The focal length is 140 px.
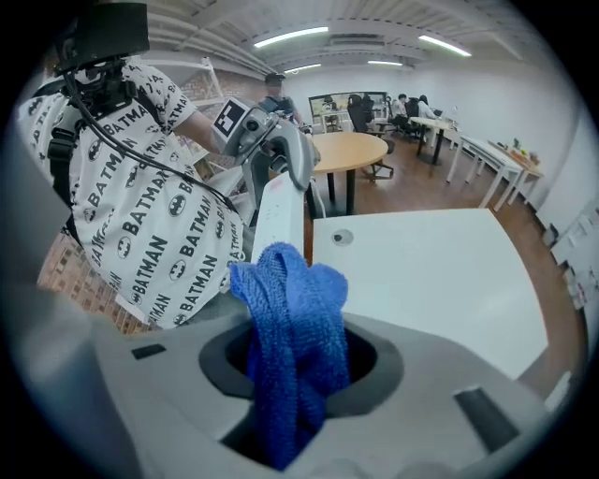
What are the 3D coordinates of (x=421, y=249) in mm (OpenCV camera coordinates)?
(346, 35, 331)

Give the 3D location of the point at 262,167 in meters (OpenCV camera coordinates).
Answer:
(-0.063, -0.114, 0.214)

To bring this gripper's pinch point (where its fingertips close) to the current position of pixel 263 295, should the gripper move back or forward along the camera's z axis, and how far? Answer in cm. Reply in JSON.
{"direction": "back", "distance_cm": 3.7}

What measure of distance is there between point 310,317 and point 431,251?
0.45 metres

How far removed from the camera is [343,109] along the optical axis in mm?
3279

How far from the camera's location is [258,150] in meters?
0.19

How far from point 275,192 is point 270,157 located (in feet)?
0.29

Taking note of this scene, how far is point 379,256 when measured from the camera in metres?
0.35

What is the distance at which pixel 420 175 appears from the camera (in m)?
1.82

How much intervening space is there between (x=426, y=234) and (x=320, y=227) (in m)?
0.34

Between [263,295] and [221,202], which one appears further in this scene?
[221,202]

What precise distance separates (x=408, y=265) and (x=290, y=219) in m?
0.35

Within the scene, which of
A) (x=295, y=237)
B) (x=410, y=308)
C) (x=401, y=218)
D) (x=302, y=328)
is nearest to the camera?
(x=302, y=328)

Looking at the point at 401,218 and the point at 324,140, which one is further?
the point at 324,140

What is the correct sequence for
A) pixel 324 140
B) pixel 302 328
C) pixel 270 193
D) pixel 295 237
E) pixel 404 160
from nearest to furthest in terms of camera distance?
pixel 302 328 < pixel 295 237 < pixel 270 193 < pixel 324 140 < pixel 404 160

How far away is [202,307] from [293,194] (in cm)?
28.9

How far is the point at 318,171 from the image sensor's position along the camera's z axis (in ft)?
2.40

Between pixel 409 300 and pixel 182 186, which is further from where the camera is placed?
pixel 409 300

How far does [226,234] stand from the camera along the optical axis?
0.918 ft

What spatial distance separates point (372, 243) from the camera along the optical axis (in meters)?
0.38

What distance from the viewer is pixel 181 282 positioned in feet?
0.64

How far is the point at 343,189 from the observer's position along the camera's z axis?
1.90 metres

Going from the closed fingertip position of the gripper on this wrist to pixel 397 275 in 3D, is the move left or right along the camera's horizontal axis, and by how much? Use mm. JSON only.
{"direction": "right", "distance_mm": 248}

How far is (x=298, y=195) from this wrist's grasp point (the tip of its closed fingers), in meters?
0.12

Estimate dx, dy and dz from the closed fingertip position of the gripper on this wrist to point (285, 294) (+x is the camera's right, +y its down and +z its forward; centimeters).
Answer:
(-0.1, -2.4, -3.8)

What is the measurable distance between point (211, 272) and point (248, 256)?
99 millimetres

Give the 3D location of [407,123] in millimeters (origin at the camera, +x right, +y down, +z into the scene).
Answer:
(2610, -2775, 2384)
